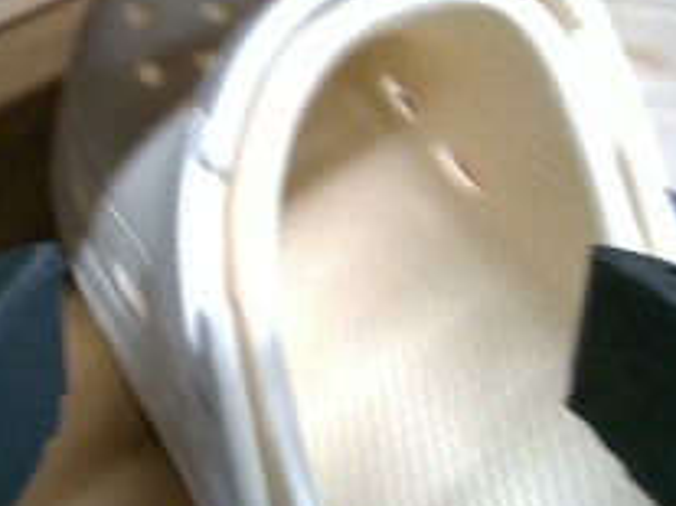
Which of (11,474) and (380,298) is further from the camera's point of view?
(380,298)

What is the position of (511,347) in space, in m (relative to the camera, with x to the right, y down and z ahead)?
(0.047, 0.026, 0.202)

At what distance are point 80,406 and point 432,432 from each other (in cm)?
9.2

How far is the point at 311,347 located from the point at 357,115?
7.8 cm

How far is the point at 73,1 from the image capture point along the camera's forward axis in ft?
0.942

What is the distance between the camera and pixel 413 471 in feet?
0.595

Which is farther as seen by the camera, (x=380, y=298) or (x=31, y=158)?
(x=31, y=158)

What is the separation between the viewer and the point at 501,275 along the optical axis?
213 millimetres

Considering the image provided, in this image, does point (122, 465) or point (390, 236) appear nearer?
point (122, 465)

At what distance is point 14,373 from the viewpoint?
76 millimetres

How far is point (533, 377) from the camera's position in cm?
19.7

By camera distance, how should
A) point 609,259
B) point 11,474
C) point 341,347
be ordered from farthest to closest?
point 341,347
point 609,259
point 11,474

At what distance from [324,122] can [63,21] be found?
0.131 meters

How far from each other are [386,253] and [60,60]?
0.151 metres

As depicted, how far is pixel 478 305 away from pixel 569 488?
5.3 centimetres

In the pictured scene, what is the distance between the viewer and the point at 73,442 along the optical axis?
0.176 m

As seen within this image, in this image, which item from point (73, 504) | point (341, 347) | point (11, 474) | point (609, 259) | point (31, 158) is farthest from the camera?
point (31, 158)

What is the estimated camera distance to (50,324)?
3.39 inches

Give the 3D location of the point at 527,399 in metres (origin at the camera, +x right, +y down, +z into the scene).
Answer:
(0.049, 0.038, 0.193)

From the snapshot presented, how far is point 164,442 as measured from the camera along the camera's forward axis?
0.173 metres

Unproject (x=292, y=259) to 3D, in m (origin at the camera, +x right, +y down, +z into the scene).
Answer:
(-0.014, 0.002, 0.212)

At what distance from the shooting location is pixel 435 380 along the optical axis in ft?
0.642

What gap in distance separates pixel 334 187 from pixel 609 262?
136 mm
